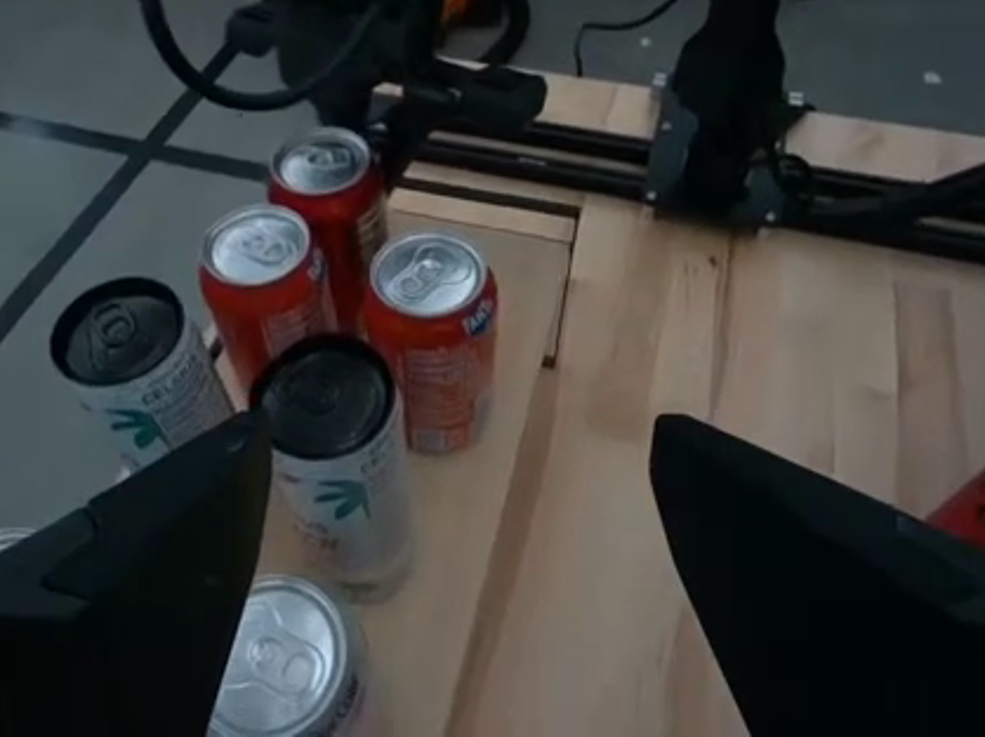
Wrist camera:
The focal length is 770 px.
Q1. Would a gripper entering from the right border of the photo reach the grey can at pixel (295, 667) sooner than one entering from the left border?
A1. No.

Q2. In a coordinate system for this image where y increases upward, would the grey can at pixel (295, 667) get a lower y value than the black-topped can at pixel (324, 394)?
A2. Yes.

